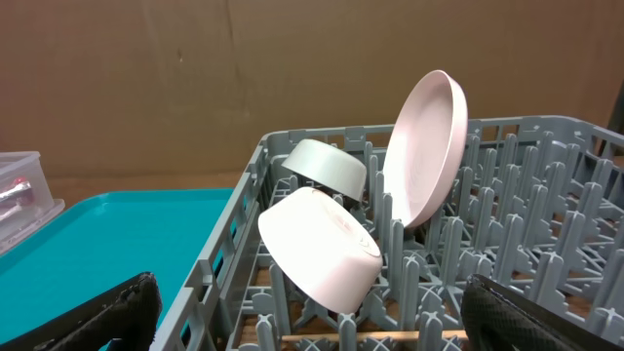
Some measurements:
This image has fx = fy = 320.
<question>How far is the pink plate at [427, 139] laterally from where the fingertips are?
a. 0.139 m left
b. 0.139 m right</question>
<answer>b. 0.139 m right</answer>
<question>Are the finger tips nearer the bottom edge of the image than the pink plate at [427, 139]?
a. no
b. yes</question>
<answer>b. yes</answer>
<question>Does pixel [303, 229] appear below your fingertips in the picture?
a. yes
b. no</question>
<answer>b. no</answer>
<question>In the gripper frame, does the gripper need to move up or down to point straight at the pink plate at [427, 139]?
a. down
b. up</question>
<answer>a. down</answer>
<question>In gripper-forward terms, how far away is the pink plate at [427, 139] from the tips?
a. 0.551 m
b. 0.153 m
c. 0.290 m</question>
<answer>c. 0.290 m</answer>
